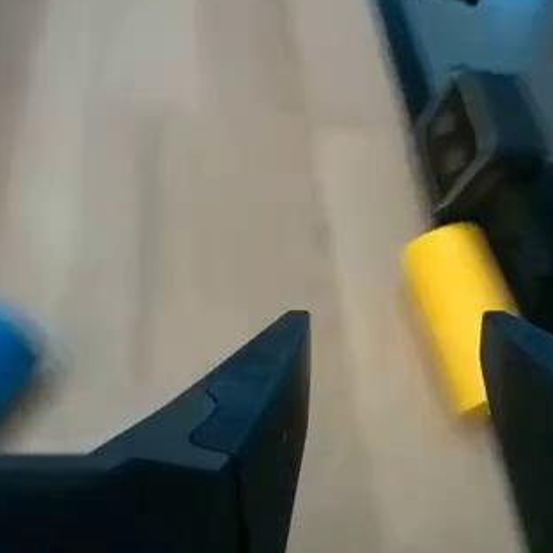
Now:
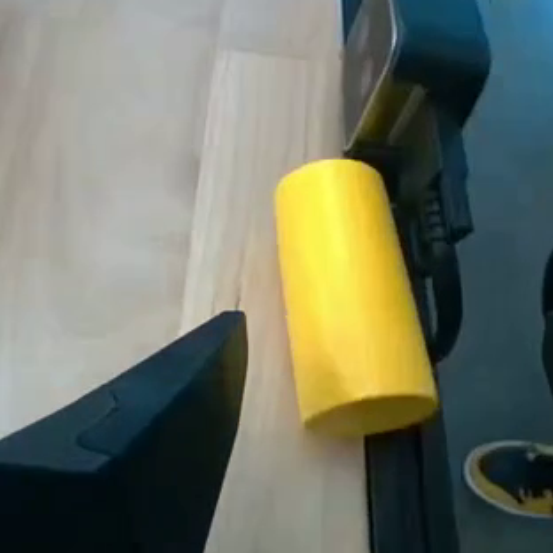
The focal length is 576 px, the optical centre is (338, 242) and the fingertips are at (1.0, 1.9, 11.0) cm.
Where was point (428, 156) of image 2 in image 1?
[512, 218]
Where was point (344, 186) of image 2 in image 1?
[460, 245]
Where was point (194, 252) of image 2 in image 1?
[343, 300]
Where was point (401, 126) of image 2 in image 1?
[485, 194]
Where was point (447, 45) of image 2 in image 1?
[519, 140]
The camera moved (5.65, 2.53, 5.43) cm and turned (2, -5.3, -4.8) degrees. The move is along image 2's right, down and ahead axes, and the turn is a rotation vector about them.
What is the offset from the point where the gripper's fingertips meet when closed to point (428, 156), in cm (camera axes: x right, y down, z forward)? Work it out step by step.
Same point in image 1: (512, 218)
Lens distortion: small
Corrected for the turn = (512, 218) rotated by (-2, 5.3, 4.8) degrees = (572, 255)
Shift in x = 572 - 428 = 144 px
Pixels from centre = 572 - 338 = 234 px
Depth = (focal length * move right - pixels from centre * move ahead) / shift = (576 * 5.65 - 234 * 5.43) / 144 = (3254.4 - 1270.62) / 144 = 1983.78 / 144 = 13.8 cm
Right of the camera = (x - centre x) * depth / focal length = (428 - 338) * 13.8 / 576 = 2.2 cm
Down from the camera = (y - centre y) * depth / focal length = (156 - 242) * 13.8 / 576 = -2.1 cm
Offset = (right, down, depth) - fingertips = (2.2, -2.1, 13.8) - (1.0, 1.9, 11.0) = (1.2, -4.0, 2.8) cm
Between the fingers? no
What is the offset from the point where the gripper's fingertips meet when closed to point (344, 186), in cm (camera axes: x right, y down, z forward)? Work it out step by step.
Same point in image 1: (460, 245)
Lens distortion: small
Corrected for the turn = (460, 245) rotated by (-2, 5.3, 4.8) degrees = (516, 278)
Shift in x = 516 - 344 = 172 px
Pixels from centre = 516 - 338 = 178 px
Depth = (focal length * move right - pixels from centre * move ahead) / shift = (576 * 5.65 - 178 * 5.43) / 172 = (3254.4 - 966.54) / 172 = 2287.86 / 172 = 13.3 cm
Right of the camera = (x - centre x) * depth / focal length = (344 - 338) * 13.3 / 576 = 0.1 cm
Down from the camera = (y - centre y) * depth / focal length = (186 - 242) * 13.3 / 576 = -1.3 cm
Offset = (right, down, depth) - fingertips = (0.1, -1.3, 13.3) - (1.0, 1.9, 11.0) = (-0.9, -3.2, 2.3) cm
Between the fingers? no
